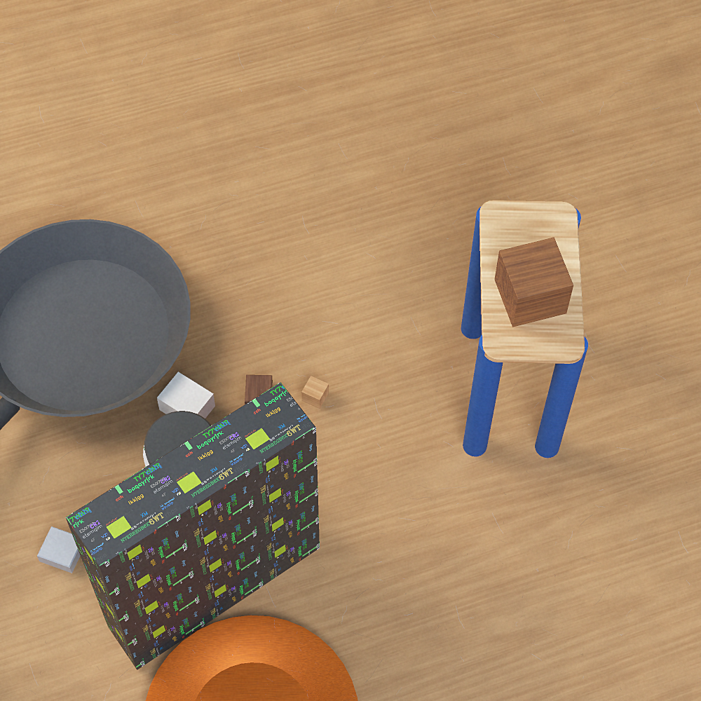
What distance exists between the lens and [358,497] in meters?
1.700

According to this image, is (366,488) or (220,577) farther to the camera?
(366,488)

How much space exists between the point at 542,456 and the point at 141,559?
499mm

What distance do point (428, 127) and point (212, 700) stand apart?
0.716 metres

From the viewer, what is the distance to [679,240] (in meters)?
1.848

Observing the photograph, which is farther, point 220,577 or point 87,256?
point 87,256

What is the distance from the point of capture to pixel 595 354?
70.07 inches

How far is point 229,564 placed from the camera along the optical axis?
1546 millimetres

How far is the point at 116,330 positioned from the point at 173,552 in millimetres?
413

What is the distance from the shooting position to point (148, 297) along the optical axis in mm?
1805

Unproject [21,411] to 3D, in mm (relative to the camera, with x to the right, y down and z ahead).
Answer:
(-348, 64, 1744)

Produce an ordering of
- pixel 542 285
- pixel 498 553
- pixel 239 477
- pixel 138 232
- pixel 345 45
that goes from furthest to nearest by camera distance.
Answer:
pixel 345 45, pixel 138 232, pixel 498 553, pixel 542 285, pixel 239 477

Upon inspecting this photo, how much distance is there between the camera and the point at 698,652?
162.4 centimetres

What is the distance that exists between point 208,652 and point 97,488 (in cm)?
21.7

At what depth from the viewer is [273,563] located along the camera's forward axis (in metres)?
1.623

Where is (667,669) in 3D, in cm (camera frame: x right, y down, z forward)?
(31.0, 31.2, 161.7)

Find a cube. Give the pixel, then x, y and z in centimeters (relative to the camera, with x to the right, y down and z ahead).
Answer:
(533,282), at (16.6, -6.2, 149.4)

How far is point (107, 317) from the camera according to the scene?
1.793m
